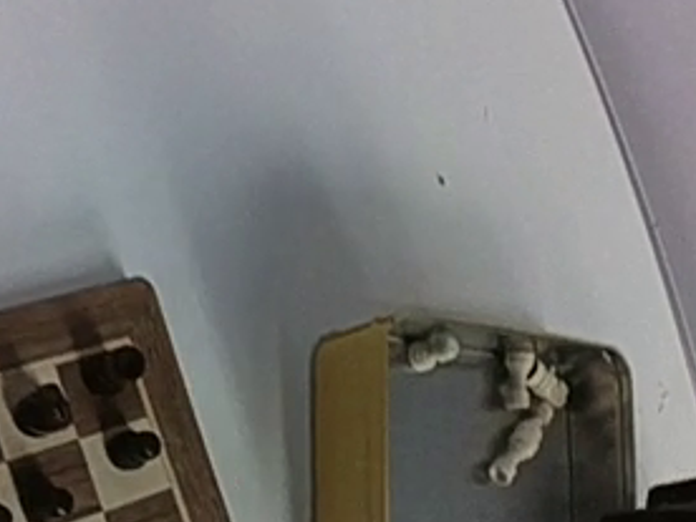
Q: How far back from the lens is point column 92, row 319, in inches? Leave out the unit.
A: 13.1
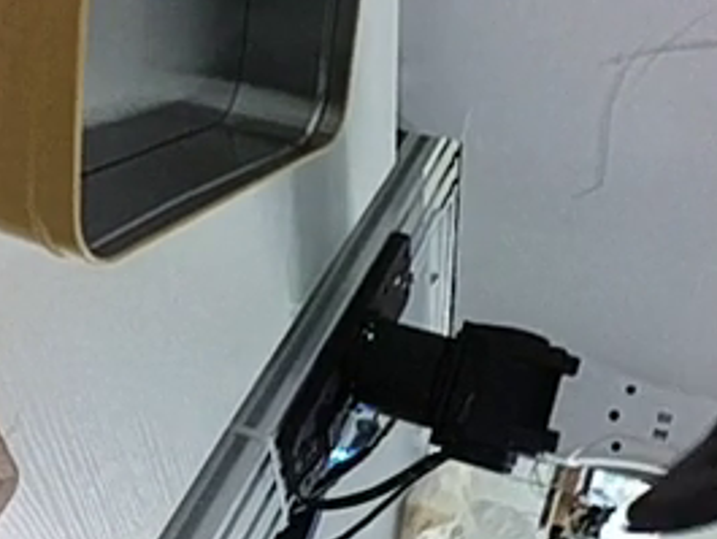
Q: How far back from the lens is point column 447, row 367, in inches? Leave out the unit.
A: 22.6
